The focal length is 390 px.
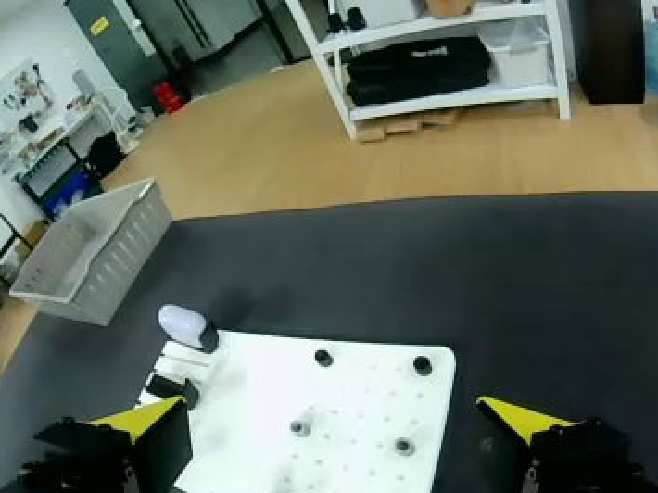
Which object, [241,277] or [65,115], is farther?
[65,115]

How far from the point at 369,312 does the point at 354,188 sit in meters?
1.508

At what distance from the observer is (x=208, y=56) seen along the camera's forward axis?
3.922m

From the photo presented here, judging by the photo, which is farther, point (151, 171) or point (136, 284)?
point (151, 171)

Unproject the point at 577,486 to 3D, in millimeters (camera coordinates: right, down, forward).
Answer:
(44, 43, 50)

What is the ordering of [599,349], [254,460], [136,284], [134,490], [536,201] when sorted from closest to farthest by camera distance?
[134,490] < [599,349] < [254,460] < [536,201] < [136,284]

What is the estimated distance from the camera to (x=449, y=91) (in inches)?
70.98

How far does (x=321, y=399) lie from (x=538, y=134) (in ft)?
5.643

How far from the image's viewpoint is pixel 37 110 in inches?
129.85

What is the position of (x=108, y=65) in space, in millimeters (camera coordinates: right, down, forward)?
(-2769, -2301, 3990)

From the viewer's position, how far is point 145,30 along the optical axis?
11.993ft

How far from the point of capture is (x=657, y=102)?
1382 mm

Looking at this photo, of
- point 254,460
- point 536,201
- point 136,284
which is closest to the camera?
point 254,460

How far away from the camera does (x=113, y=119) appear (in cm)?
419.1

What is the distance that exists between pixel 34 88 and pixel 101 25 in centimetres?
108.8

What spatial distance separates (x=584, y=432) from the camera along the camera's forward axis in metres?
0.065

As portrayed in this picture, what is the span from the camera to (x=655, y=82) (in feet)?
4.581

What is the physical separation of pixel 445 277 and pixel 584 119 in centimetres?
174.6

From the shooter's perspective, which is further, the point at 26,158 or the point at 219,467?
the point at 26,158

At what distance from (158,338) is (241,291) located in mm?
120

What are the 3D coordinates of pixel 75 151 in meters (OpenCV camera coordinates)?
(-2.795, -1.087, 3.585)

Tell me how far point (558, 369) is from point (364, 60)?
2.054 m

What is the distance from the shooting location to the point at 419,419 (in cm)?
24.1
